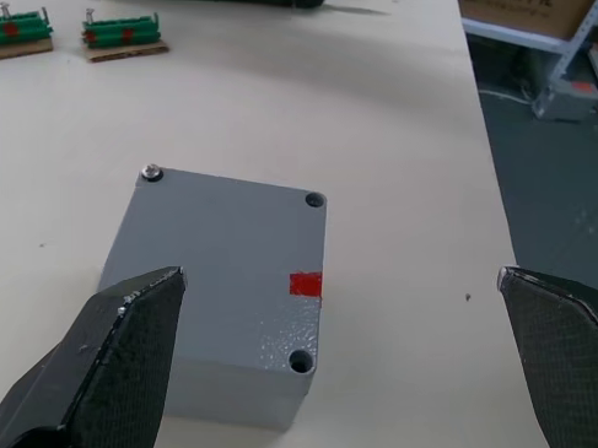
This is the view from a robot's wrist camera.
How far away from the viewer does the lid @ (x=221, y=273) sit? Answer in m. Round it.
Around 0.16 m.
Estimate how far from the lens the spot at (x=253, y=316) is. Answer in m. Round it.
Around 0.15 m.
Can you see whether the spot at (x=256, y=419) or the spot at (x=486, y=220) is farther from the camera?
The spot at (x=486, y=220).
